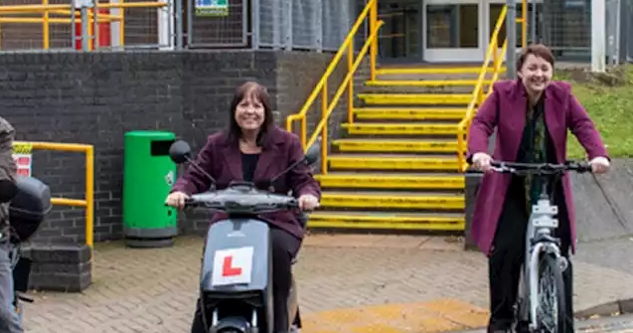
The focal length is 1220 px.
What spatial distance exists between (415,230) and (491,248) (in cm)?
533

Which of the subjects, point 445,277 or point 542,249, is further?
point 445,277

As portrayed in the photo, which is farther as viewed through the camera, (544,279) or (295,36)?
(295,36)

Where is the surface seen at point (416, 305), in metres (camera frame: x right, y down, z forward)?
(0.72, 1.00, 8.81)

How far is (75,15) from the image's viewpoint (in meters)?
12.7

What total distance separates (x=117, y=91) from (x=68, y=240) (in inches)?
63.6

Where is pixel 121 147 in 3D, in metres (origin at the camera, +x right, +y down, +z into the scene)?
(-1.97, -0.19, 12.37)

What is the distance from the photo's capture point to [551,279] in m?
6.27

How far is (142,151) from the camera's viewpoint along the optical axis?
471 inches

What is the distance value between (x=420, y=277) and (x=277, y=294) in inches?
154

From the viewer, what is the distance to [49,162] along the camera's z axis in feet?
39.5

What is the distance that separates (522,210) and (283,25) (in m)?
7.40

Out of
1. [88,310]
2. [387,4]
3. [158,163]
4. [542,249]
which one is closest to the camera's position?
[542,249]

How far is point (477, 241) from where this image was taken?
6.77m

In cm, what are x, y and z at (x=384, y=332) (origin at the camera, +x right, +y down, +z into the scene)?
(44, 108, 799)

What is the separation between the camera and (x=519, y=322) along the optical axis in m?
6.77

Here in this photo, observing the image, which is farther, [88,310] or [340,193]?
[340,193]

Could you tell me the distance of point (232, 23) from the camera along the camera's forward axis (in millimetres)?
12880

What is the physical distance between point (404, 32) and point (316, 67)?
584 cm

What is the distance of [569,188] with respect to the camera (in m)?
6.74

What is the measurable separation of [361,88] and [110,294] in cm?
667

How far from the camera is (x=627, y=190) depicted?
12532mm

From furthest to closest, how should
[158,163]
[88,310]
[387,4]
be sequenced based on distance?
1. [387,4]
2. [158,163]
3. [88,310]
